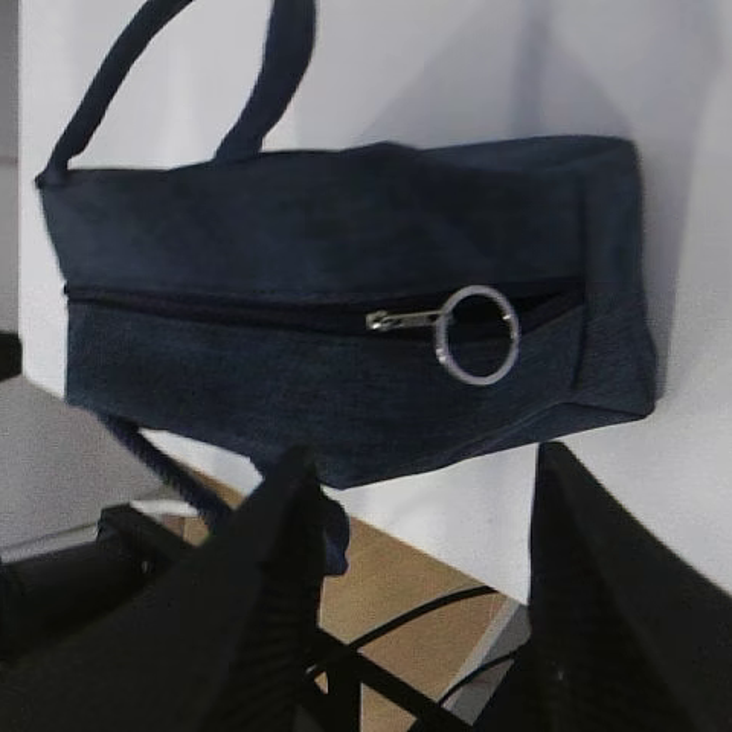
The hand is nearer to either the bag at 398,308 or the looped navy handle, and that one is the bag.
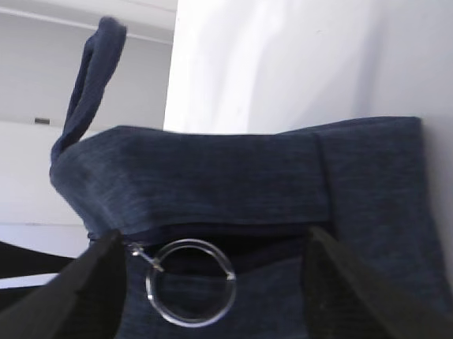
The hand is nearer to either the looped navy handle or the bag at 236,197, and that one is the bag.
